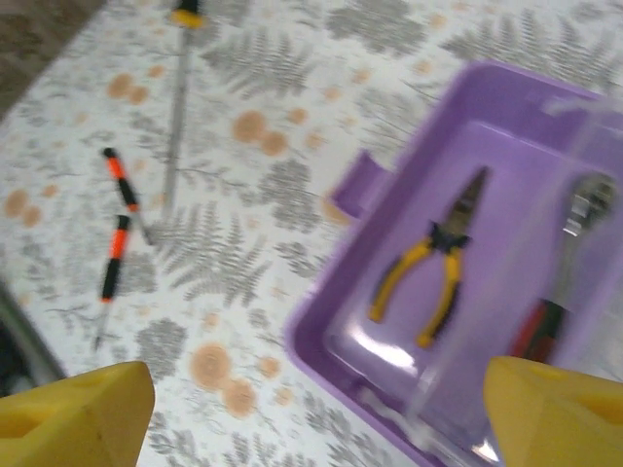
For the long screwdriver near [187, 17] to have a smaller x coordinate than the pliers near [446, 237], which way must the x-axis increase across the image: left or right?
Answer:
right
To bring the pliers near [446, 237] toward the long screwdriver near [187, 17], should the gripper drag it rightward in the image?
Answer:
no
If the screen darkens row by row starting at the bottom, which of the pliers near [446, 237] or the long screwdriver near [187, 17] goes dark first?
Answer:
the pliers
